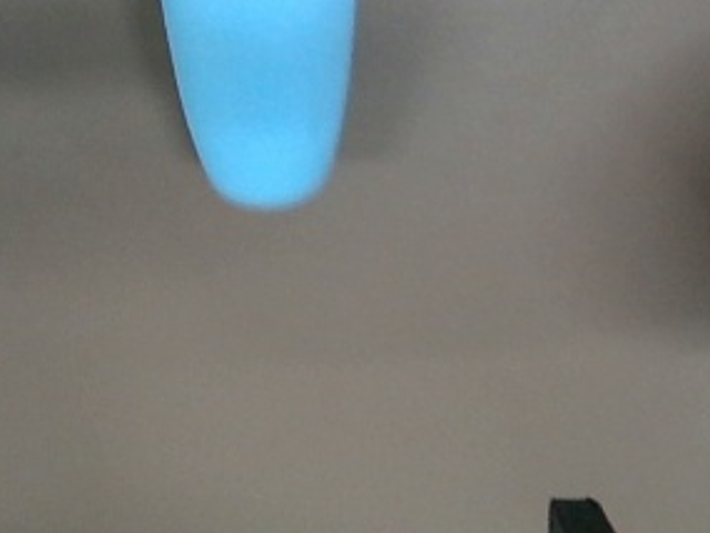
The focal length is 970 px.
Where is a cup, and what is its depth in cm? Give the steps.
Position in the image: (287, 100)
Endpoints: (173, 57), (350, 57)
Apparent size = 350 - 173 = 177 px
True size: about 6.8 cm
Depth = focal length * true size / apparent size = 970 * 6.8 / 177 = 37.3 cm
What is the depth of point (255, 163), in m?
0.39
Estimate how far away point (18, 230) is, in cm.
46.4
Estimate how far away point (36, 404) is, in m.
0.52
